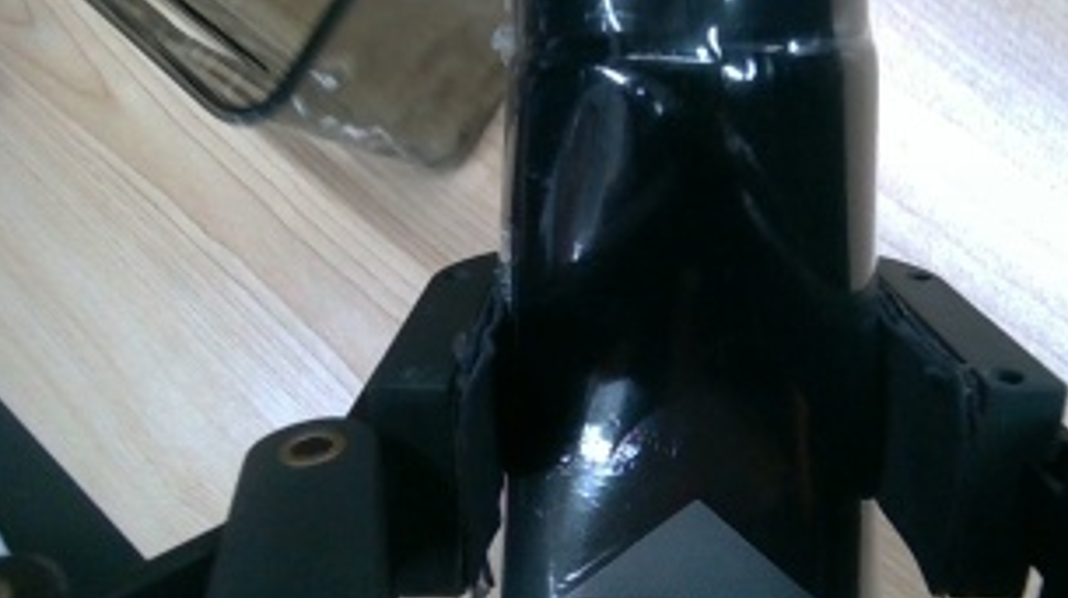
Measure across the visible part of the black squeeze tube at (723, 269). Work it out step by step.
Actual span ≈ 3.9 cm
Opposite edges: (505, 269), (870, 269)
Span in pixels = 870 - 505 = 365 px
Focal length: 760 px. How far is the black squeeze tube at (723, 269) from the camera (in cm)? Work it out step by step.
Depth = focal length · actual span / span in pixels = 760 · 3.9 / 365 = 8.1 cm
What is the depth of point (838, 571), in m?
0.077
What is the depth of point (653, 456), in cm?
7.6
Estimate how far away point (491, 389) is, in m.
0.079
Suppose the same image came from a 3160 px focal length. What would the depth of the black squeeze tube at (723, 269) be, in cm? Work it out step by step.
Depth = focal length · actual span / span in pixels = 3160 · 3.9 / 365 = 33.8 cm
